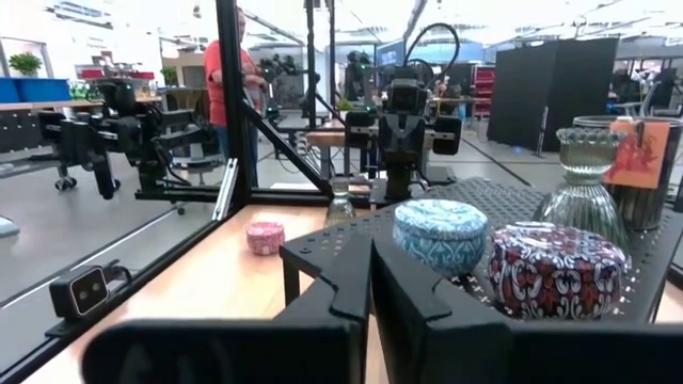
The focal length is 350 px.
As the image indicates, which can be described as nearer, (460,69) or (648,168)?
(648,168)

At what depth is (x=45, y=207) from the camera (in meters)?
3.280

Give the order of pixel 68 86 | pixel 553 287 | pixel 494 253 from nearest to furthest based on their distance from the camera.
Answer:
pixel 553 287 → pixel 494 253 → pixel 68 86

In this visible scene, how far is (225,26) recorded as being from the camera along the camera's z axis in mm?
705

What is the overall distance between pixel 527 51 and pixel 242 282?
17.485 ft

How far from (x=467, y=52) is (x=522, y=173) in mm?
2039

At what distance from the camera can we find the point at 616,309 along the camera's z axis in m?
0.190

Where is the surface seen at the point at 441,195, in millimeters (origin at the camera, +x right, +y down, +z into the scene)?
(120, 4, 407)

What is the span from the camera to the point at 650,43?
4192mm

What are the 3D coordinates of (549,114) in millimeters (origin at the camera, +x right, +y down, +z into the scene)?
(2808, -1039, 4597)

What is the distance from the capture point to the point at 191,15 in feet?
15.066

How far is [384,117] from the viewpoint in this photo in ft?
1.879

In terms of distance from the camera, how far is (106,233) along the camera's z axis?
2.679 metres

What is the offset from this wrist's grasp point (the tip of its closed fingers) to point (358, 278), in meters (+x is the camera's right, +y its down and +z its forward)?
(-0.007, 0.000, -0.035)

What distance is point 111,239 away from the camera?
2568 millimetres

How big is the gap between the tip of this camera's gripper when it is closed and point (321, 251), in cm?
16.2

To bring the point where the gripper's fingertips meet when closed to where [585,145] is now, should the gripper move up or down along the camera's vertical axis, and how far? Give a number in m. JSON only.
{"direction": "up", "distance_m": 0.050}

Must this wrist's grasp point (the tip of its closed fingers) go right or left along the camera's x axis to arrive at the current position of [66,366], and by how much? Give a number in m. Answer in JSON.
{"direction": "left", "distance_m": 0.279}

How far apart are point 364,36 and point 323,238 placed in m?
4.565

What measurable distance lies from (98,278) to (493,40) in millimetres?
5383

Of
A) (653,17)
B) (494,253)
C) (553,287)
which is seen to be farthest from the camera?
(653,17)

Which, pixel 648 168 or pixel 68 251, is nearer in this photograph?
pixel 648 168

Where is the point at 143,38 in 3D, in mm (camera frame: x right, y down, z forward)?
(-2635, -2056, 4592)

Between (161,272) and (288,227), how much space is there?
23.7cm

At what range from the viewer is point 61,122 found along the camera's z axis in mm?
663

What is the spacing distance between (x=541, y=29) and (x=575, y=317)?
540.2cm

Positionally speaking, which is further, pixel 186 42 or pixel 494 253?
pixel 186 42
